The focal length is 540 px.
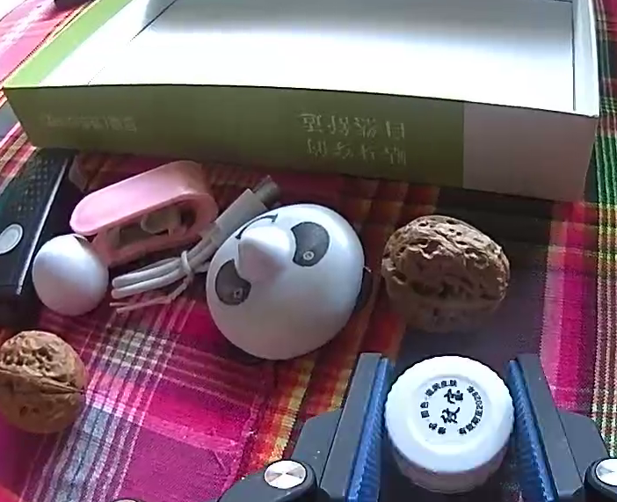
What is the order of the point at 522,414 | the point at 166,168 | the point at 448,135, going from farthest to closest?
1. the point at 166,168
2. the point at 448,135
3. the point at 522,414

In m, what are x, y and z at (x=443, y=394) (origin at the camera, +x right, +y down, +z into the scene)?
(0.027, 0.030, 0.107)

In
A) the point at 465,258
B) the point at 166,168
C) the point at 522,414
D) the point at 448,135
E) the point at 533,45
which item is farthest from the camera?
the point at 533,45

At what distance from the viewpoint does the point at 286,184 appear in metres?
0.187

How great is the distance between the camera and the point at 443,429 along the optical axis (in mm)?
103

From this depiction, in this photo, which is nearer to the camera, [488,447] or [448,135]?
[488,447]

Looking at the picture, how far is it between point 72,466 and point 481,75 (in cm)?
20.3

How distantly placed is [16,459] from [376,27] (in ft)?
0.757

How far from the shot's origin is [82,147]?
224mm

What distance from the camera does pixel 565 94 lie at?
186 millimetres

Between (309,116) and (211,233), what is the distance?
0.046 meters

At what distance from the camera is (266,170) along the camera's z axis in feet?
0.633

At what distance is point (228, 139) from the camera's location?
187 mm

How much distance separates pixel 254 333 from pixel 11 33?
15.11 inches

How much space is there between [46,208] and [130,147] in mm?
48

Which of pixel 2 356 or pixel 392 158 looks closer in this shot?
pixel 2 356

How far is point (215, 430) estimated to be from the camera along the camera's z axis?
13.7cm

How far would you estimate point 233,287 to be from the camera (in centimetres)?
14.3

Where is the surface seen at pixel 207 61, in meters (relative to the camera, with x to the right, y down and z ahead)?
(-0.052, -0.091, 0.252)

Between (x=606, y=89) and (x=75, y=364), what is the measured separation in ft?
0.707

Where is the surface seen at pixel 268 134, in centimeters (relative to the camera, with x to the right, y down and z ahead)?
(-1.4, -3.8, 17.8)

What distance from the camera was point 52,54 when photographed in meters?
0.236

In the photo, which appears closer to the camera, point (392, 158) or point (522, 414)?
point (522, 414)
